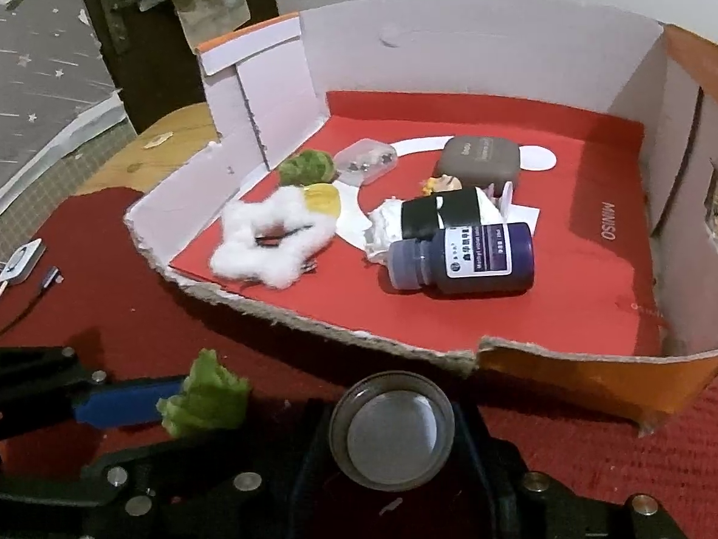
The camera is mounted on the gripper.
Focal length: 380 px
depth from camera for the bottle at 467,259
5.5 inches
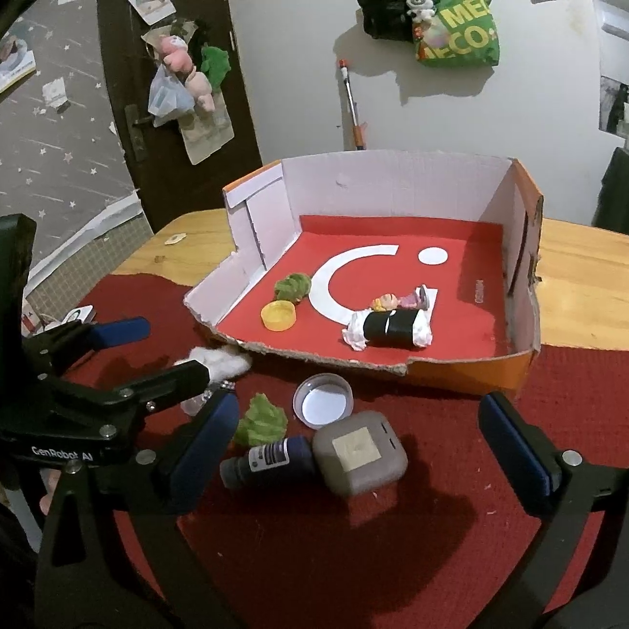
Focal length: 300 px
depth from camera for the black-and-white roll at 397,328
8.3 inches
